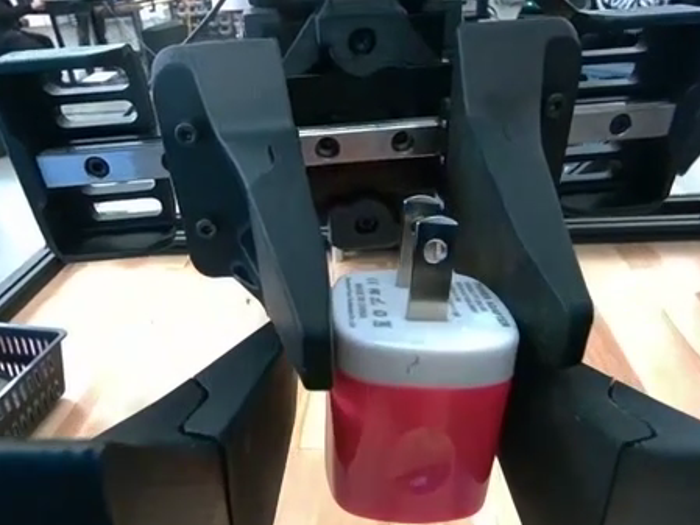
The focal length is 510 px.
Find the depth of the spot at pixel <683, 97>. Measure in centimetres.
around 13.5 centimetres
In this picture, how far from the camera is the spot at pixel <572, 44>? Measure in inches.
around 4.5 inches
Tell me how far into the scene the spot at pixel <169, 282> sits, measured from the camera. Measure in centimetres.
around 53.1 centimetres
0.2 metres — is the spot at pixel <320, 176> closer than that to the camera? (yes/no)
yes
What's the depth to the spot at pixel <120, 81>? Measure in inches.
around 4.8 inches
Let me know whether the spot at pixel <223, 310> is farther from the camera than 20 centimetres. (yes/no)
yes
